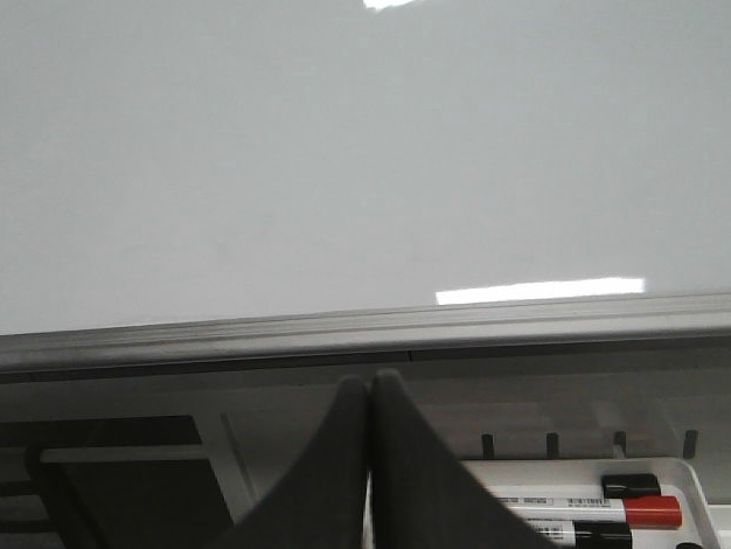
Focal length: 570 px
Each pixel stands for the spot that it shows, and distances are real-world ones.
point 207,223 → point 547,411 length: 22.2 cm
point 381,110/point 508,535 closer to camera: Point 508,535
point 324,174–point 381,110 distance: 4.4 cm
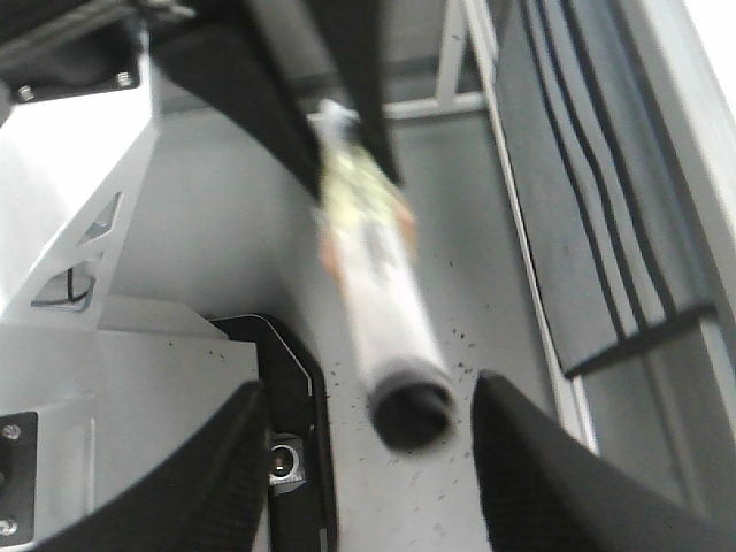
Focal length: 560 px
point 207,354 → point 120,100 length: 40.7 cm
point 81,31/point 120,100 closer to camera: Point 81,31
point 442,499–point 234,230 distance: 65.1 cm
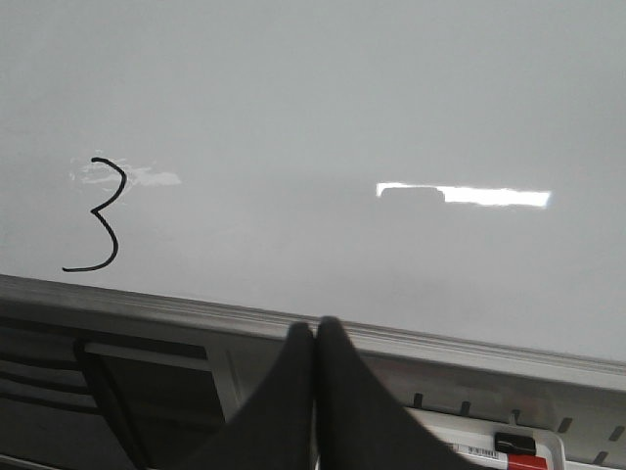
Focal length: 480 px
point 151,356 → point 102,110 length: 23.5 cm
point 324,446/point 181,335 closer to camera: Point 324,446
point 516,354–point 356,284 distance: 10.9 cm
